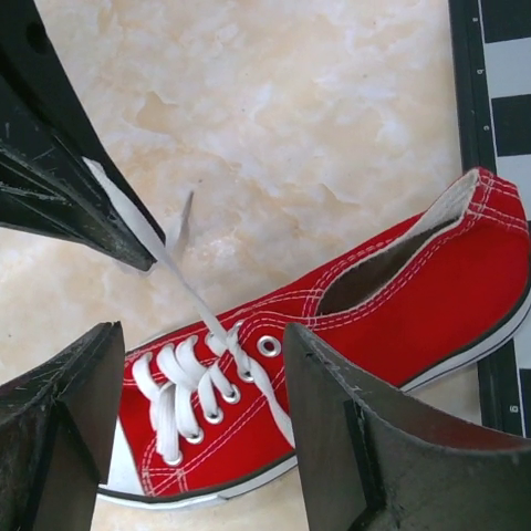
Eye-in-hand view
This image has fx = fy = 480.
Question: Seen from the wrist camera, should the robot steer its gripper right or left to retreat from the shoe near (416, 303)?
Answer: left

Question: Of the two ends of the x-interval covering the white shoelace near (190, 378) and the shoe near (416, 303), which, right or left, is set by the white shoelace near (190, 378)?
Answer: left

